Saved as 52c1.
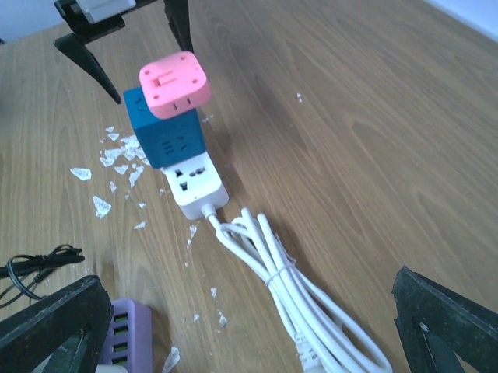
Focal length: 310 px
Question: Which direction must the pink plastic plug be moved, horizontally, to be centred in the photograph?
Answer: right

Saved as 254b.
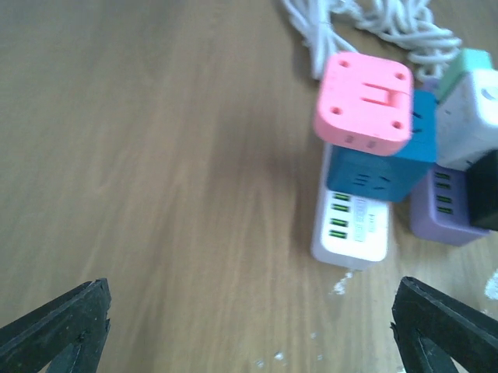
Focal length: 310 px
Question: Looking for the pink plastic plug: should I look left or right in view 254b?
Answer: right

